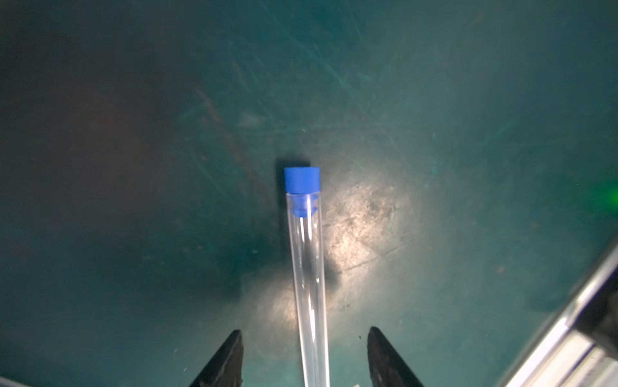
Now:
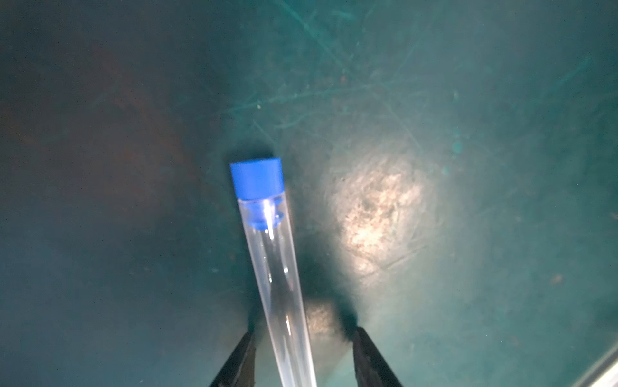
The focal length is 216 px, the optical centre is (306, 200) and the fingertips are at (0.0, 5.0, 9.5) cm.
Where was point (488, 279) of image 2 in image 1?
[454, 268]
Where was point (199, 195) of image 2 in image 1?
[251, 190]
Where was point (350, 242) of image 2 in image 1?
[359, 233]
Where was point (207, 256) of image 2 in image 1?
[250, 239]
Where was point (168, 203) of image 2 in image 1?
[226, 194]
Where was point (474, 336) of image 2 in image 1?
[446, 314]
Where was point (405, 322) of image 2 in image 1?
[396, 300]
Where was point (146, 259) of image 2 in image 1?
[200, 239]
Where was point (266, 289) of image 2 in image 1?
[298, 266]
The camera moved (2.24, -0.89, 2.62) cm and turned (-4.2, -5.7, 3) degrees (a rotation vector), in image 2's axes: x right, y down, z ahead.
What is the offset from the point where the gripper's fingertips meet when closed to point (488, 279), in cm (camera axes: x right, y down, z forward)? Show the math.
Match in image 1: (454, 268)
Lens distortion: small
Corrected for the turn = (454, 268) rotated by (4.2, 5.7, -3) degrees = (488, 247)
Parallax in y = 247 − 279 = -32 px
Pixels from centre = 247 − 200 = 47 px
Depth = (focal length × move down − pixels from centre × move ahead) ÷ parallax = (216 × (-0.89) − 47 × 2.62) ÷ (-32) = (-192.24 − 123.14) ÷ (-32) = -315.38 ÷ (-32) = 9.9 cm
Right of the camera ≈ 8.4 cm
Down from the camera ≈ 3.3 cm
Offset = (right, down, depth) − fingertips = (8.4, 3.3, 9.9) − (0.0, 5.0, 9.5) = (8.4, -1.7, 0.4) cm
Between the fingers? no
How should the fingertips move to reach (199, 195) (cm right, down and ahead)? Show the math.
Match in image 1: (251, 190)
Lens distortion: small
Corrected for the turn = (251, 190) rotated by (4.2, 5.7, -3) degrees = (272, 177)
Parallax in x = 272 − 199 = 73 px
Pixels from centre = 272 − 306 = -34 px
Depth = (focal length × move right − pixels from centre × move ahead) ÷ parallax = (216 × 2.24 − (-34) × 2.62) ÷ 73 = (483.84 − (-89.08)) ÷ 73 = 572.92 ÷ 73 = 7.8 cm
Right of the camera = (x − centre x) × depth ÷ focal length = (199 − 306) × 7.8 ÷ 216 = -3.9 cm
Down from the camera = (y − centre y) × depth ÷ focal length = (195 − 200) × 7.8 ÷ 216 = -0.2 cm
Offset = (right, down, depth) − fingertips = (-3.9, -0.2, 7.8) − (0.0, 5.0, 9.5) = (-3.9, -5.2, -1.7) cm
Between the fingers? no
